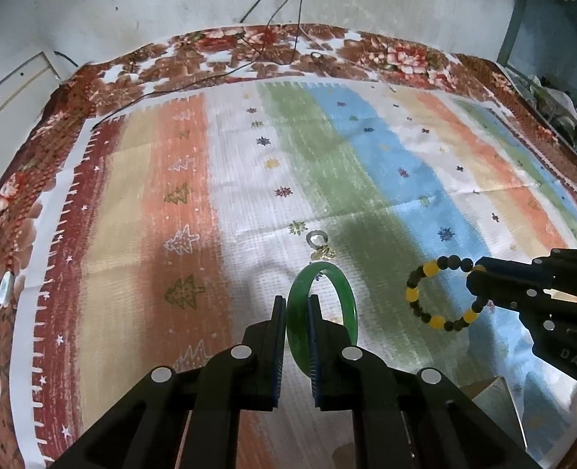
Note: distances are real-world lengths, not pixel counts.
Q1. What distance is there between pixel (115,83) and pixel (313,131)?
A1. They're about 62.0 cm apart.

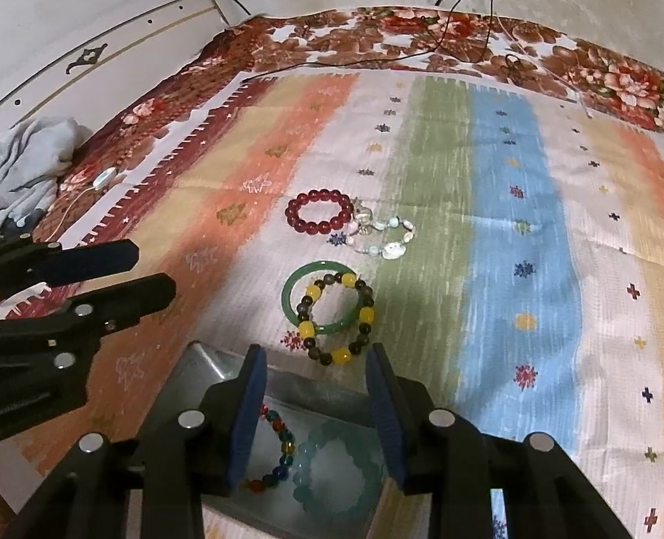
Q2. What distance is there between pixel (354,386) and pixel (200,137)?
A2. They're about 50.8 cm apart.

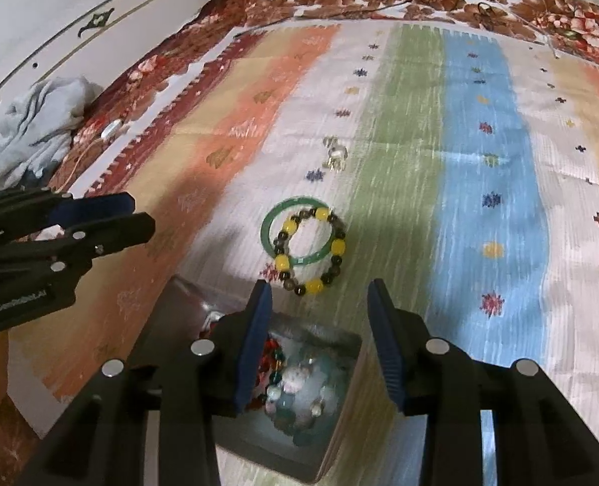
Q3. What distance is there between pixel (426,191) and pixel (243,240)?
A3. They're about 18.9 cm apart.

